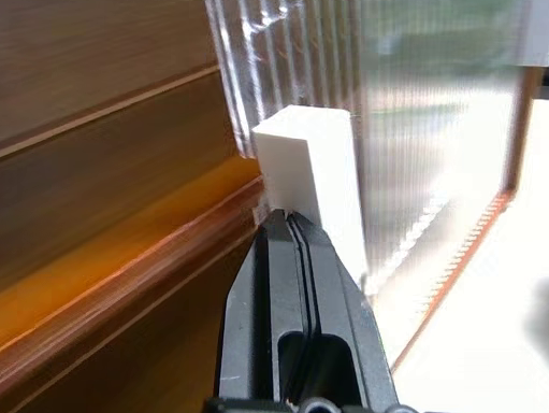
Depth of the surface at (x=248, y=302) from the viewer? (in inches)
Around 2.9 in.

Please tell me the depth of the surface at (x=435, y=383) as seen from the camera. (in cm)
Around 25.7 cm.

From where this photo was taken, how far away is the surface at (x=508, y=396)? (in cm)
Around 24.3 cm.

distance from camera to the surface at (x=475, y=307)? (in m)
Around 0.296 m.

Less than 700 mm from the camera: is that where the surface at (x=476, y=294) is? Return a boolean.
True

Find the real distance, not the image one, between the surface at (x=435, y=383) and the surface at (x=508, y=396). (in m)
Around 0.038 m.

